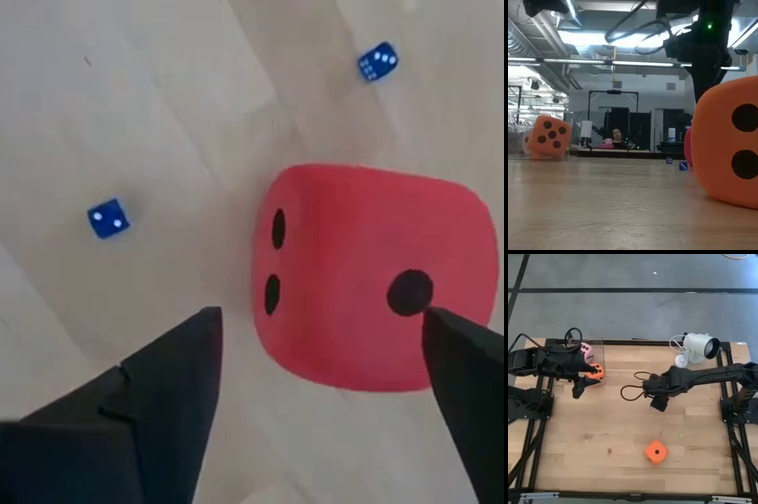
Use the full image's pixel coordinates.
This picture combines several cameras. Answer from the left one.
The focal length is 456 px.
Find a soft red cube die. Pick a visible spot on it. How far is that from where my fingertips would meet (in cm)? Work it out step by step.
Where the fingertips would meet: at (330, 327), depth ≈ 10.9 cm
Soft red cube die: at (374, 274), depth ≈ 15.6 cm
Forward = object depth - fingertip depth = 15.6 - 10.9 = 4.7 cm
Right of the fingertips ≈ 2.0 cm
Down from the fingertips ≈ -1.0 cm
Straight-line distance = √(forward² + right² + down²) = √(4.7² + 2.0² + (-1.0)²) = 5.2 cm
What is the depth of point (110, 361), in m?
0.213
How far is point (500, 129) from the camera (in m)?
0.259
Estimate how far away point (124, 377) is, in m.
0.070
